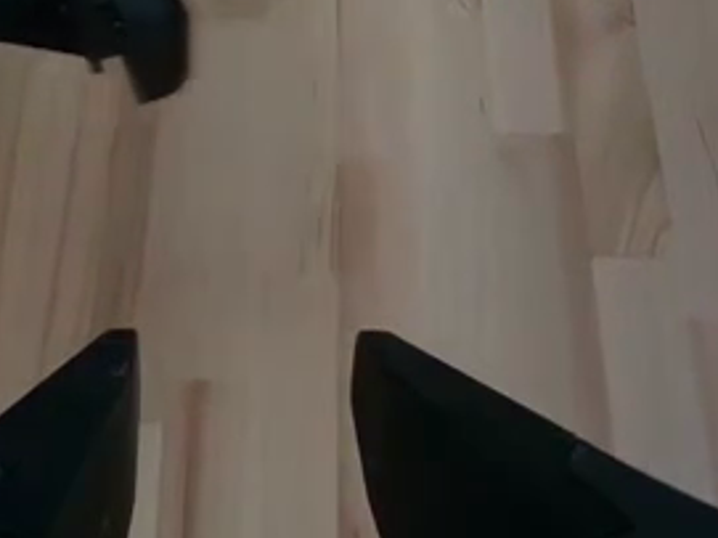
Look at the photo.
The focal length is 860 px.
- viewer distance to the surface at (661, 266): 52 centimetres.
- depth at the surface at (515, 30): 57 centimetres.
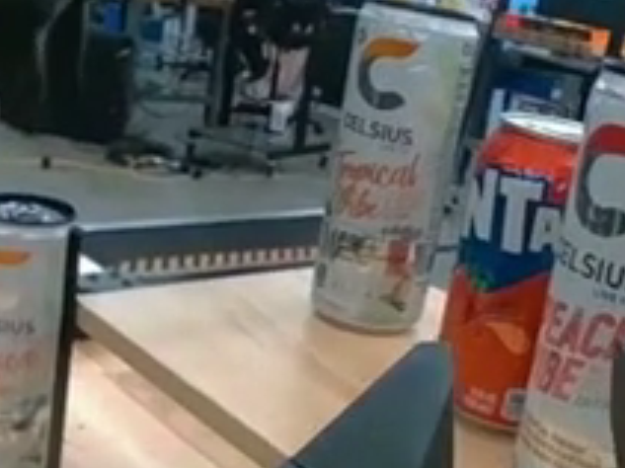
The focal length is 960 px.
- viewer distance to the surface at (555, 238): 35 centimetres.
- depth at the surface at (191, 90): 554 centimetres.
